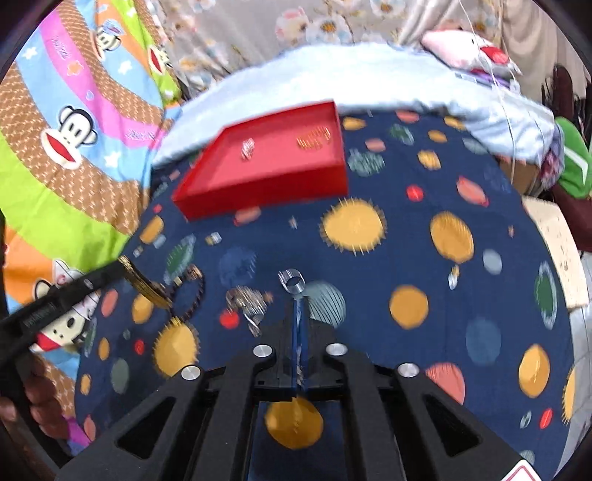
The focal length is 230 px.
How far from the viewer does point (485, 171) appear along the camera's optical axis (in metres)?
0.23

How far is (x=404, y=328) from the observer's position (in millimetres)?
163

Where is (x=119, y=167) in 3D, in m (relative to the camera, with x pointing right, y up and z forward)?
(-0.489, 0.226, 0.461)

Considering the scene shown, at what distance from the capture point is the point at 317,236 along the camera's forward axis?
0.790ft

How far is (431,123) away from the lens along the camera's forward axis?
0.33 metres

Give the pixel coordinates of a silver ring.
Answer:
(292,282)

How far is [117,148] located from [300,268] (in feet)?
2.18

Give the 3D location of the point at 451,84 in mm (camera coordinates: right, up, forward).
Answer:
(423, 450, 393)

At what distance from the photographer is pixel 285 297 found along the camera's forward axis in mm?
211

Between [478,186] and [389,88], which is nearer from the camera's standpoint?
[478,186]

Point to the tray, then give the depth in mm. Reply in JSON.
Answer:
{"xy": [258, 185], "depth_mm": 259}

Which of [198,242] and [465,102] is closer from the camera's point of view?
[198,242]

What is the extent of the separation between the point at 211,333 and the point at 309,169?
199mm

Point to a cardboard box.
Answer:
(558,252)

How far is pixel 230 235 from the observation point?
10.97 inches

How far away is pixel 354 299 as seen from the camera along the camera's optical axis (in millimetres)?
191

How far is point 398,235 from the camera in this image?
21.4 centimetres

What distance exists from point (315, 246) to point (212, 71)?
1.26 metres

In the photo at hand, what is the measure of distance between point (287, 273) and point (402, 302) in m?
0.11

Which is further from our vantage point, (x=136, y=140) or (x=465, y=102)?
(x=136, y=140)
